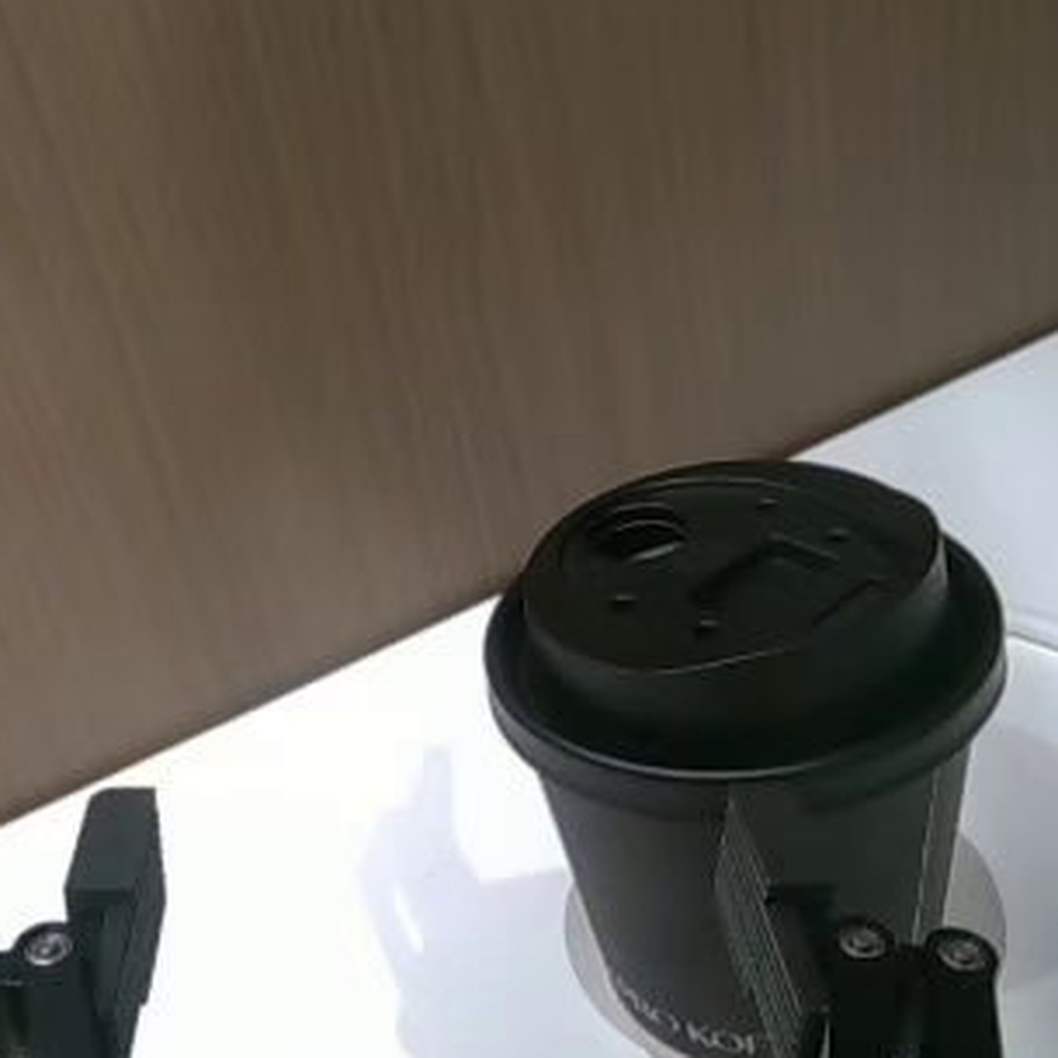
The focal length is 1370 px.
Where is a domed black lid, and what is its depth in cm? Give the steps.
Pixel: (723, 615)
Edges: (497, 619), (1000, 619)
Size in pixels = 1000 - 497 = 503 px
True size ≈ 8.1 cm
Depth = focal length × true size / size in pixels = 1370 × 8.1 / 503 = 22.1 cm
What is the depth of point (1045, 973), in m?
0.265
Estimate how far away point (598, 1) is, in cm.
38.1
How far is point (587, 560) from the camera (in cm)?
22.5
